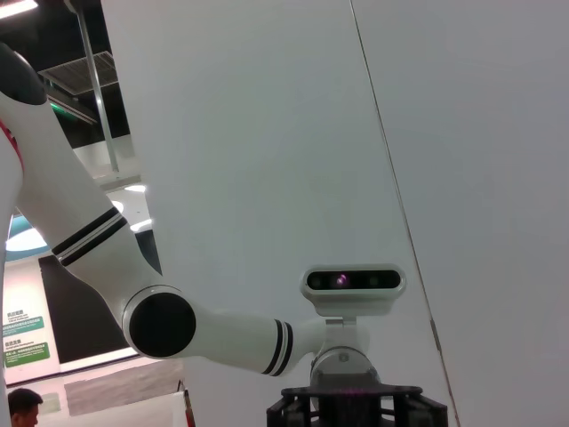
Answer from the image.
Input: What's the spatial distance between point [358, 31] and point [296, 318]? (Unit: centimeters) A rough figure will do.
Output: 43 centimeters
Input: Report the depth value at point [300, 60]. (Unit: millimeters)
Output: 814 millimeters
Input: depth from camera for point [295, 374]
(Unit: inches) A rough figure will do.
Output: 31 inches
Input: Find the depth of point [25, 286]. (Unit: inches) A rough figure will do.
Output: 183 inches
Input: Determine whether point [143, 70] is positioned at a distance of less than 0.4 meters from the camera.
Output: no
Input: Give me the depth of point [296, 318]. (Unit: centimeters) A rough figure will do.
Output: 80 centimeters
